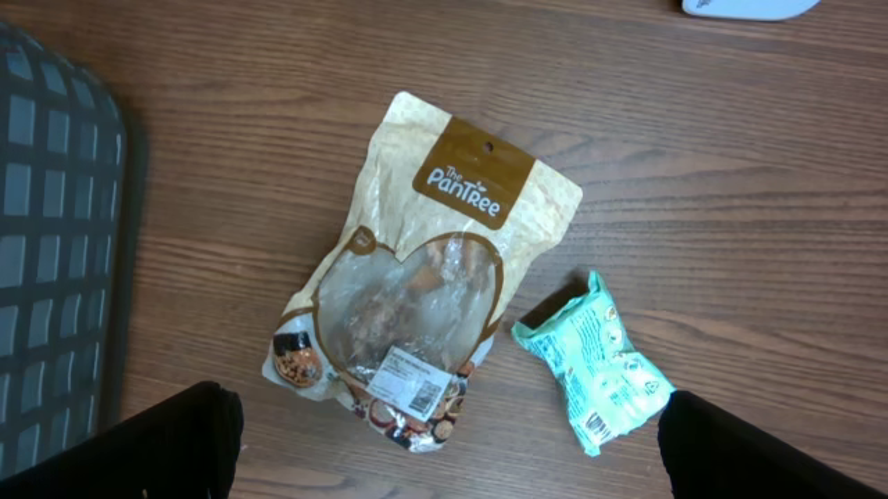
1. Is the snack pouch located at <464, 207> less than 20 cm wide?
yes
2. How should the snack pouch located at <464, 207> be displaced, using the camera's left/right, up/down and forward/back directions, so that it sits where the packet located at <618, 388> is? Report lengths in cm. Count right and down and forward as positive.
+10.7, +12.6, +0.6
